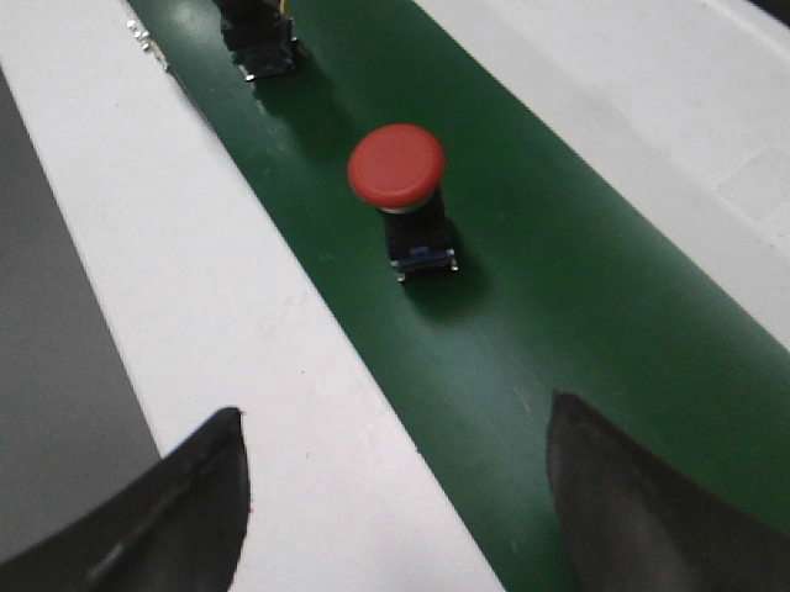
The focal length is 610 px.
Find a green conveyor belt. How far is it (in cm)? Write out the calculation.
Position in the image: (572, 296)
Edge pixels: (349, 337), (599, 177)
Size in the image = √((599 − 349)² + (337 − 177)²) = 297 px
Real size ≈ 14.2 cm
Depth = focal length × real size ÷ size in the image = 610 × 14.2 ÷ 297 = 29.2 cm
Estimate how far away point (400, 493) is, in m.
0.320
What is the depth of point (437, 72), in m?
0.343
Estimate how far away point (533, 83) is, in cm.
40.9
